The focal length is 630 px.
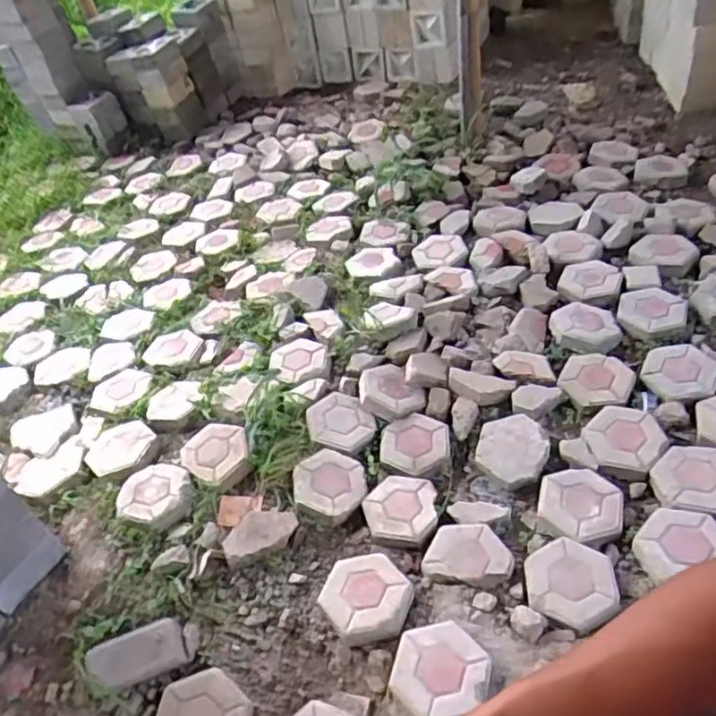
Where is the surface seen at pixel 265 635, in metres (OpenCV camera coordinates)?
(-0.222, 0.664, 1.511)

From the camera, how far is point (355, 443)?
185.9 centimetres

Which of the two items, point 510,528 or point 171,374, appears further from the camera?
point 171,374

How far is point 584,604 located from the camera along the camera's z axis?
1.42m

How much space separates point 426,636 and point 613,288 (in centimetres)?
149.4

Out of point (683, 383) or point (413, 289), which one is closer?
point (683, 383)

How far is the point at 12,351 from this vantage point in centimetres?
234.8

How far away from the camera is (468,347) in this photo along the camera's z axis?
208.3cm

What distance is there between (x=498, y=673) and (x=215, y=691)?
62.9 centimetres

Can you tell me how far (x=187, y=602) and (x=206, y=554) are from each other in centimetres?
12.4

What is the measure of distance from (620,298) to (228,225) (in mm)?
1667

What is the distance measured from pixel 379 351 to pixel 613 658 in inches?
66.12

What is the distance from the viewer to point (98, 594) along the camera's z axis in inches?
61.26

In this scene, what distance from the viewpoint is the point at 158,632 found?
4.748ft

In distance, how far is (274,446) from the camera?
1.82 metres

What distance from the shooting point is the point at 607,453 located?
5.778 feet

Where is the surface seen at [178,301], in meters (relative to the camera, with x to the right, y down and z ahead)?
(-0.697, -0.221, 2.449)

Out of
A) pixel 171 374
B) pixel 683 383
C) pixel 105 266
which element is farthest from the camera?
pixel 105 266

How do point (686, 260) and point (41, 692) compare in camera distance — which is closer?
point (41, 692)

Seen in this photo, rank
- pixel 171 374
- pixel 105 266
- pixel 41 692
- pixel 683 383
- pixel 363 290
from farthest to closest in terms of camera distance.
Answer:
pixel 105 266 > pixel 363 290 > pixel 171 374 > pixel 683 383 > pixel 41 692

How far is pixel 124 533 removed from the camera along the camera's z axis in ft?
5.47

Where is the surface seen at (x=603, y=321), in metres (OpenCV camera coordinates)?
(0.839, -0.124, 2.153)

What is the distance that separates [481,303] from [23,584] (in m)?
1.65
